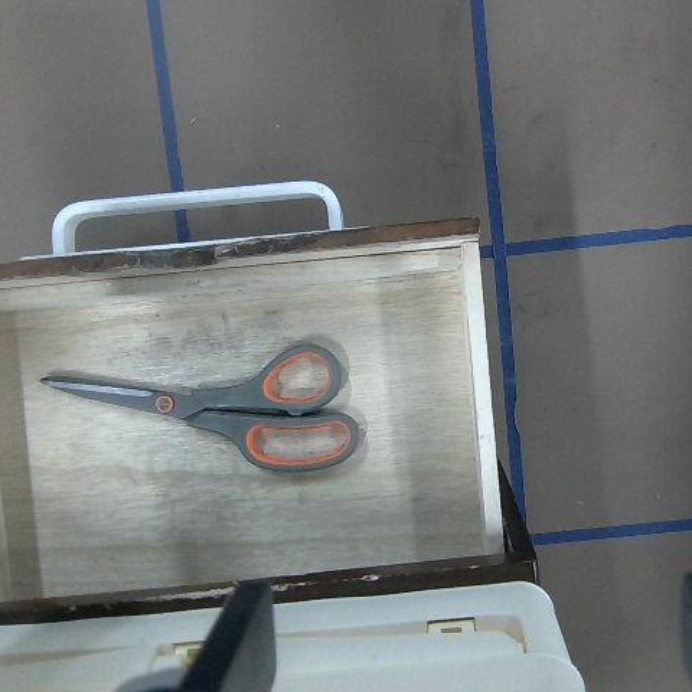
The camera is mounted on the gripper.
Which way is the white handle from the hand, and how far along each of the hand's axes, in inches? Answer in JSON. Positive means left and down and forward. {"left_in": 8.5, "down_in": -4.5, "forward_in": 9.5}
